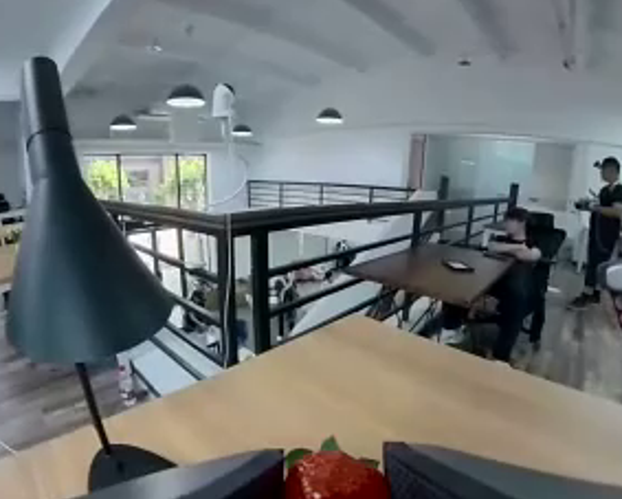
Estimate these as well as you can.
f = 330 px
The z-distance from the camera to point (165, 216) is 137.6 centimeters.
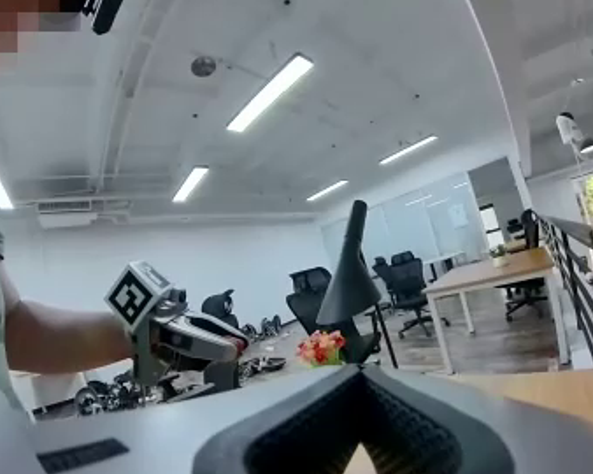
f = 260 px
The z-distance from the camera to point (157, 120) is 355.8 centimeters.
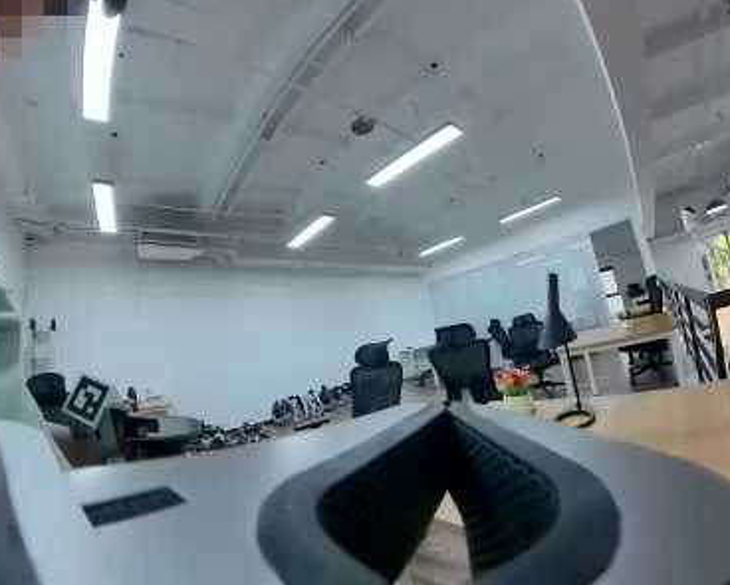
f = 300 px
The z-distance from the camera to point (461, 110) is 317.8 centimeters.
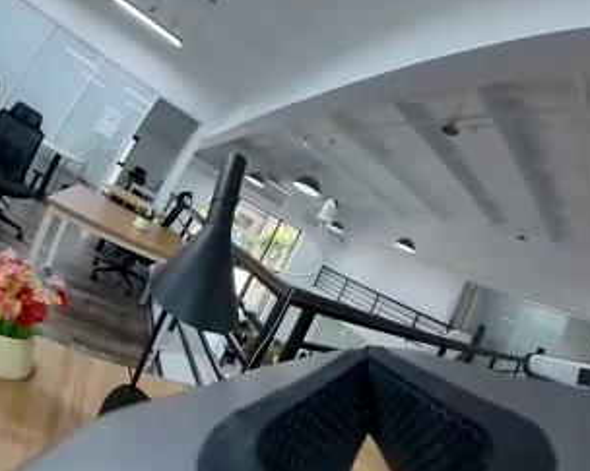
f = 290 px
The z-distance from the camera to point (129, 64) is 429.7 centimeters.
